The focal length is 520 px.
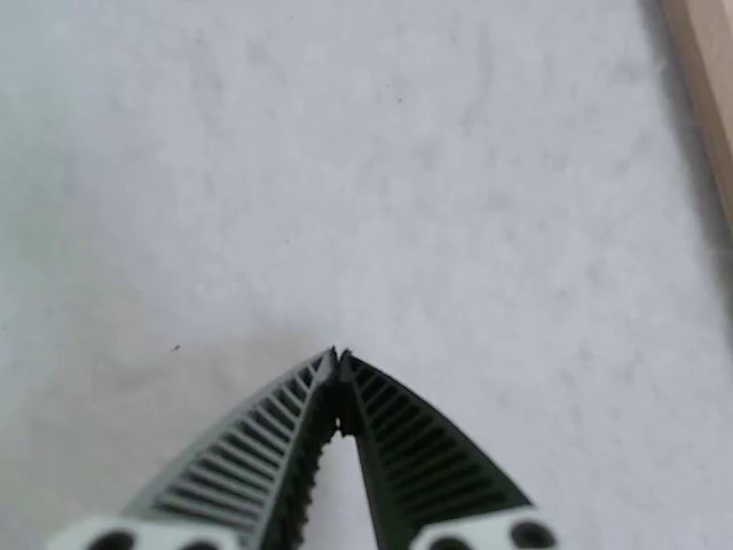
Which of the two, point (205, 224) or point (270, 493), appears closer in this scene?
point (270, 493)

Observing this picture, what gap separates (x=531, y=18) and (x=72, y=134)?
0.126 meters

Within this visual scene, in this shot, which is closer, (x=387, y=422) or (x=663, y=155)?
(x=387, y=422)

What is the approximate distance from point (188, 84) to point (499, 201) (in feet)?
0.288

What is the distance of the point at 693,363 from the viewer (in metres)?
0.125

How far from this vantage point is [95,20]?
14.4 centimetres

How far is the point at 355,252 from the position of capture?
0.433ft

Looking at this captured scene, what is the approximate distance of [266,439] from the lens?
9.3 cm

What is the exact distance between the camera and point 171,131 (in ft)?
0.456

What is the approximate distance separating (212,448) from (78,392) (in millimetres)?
63

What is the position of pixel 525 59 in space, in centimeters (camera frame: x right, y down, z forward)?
(4.4, -5.4, 13.6)

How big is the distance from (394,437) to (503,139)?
81 mm

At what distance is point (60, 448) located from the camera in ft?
0.432

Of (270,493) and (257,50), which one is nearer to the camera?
(270,493)

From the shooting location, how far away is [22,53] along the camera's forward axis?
144 mm

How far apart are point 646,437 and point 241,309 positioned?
103mm

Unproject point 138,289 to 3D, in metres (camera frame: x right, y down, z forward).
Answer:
(-0.056, 0.005, 0.134)

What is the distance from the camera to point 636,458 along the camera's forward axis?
0.124 metres

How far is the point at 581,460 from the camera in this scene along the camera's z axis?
0.408ft

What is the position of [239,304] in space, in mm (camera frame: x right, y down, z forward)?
(-29, 9, 132)

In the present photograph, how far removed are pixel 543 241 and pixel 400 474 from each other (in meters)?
0.072
